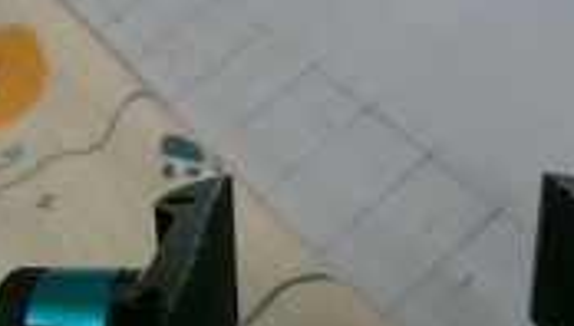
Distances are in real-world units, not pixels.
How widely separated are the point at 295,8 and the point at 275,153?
45 millimetres

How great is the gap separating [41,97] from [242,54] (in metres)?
0.049

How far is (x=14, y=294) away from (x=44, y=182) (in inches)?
3.34

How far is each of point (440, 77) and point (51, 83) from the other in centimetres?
9.1

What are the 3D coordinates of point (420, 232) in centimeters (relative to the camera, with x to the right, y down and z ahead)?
(2.7, 1.4, 14.2)

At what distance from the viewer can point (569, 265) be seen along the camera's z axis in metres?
0.087

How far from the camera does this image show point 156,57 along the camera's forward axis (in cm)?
18.8

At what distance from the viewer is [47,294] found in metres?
0.080

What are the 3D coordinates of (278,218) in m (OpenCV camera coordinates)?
(-0.002, 0.012, 0.148)

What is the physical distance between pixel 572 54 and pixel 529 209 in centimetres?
4.1

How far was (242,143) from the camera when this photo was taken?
166 millimetres

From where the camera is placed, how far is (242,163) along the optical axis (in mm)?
162

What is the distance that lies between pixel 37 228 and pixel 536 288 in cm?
10.7

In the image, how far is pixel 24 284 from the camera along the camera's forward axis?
0.268ft

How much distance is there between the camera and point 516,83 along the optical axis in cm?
15.6

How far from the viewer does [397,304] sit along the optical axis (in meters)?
0.135

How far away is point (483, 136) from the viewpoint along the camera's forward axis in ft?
0.495

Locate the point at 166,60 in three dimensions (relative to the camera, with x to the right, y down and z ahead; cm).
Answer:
(-3.1, -2.6, 18.7)
